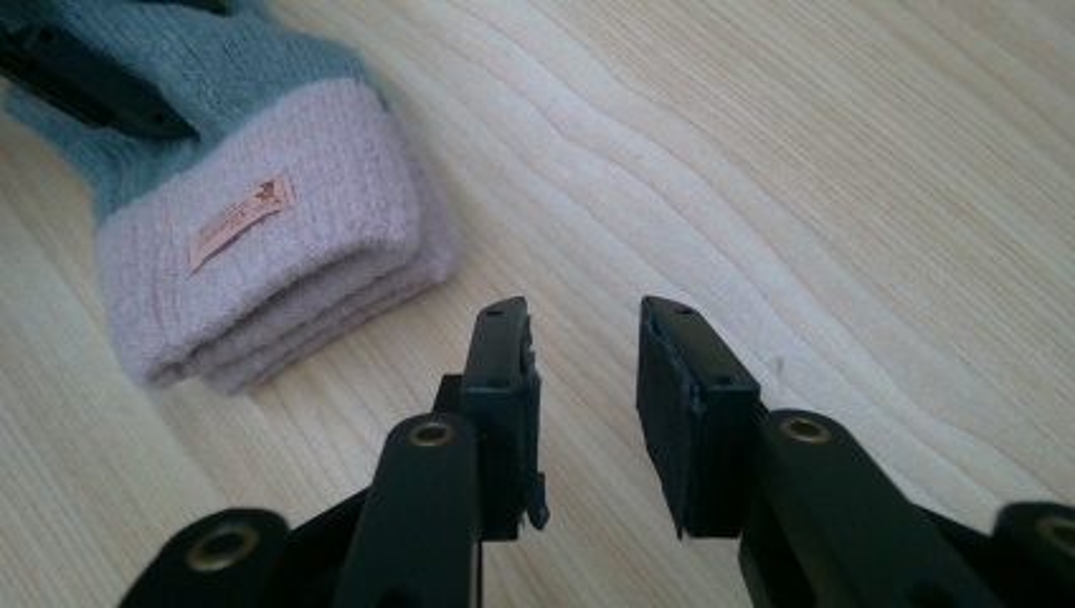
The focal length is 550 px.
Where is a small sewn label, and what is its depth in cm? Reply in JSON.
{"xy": [270, 196], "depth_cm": 13.9}
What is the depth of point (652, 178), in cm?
17.2
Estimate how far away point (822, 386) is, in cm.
15.7
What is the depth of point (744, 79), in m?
0.18
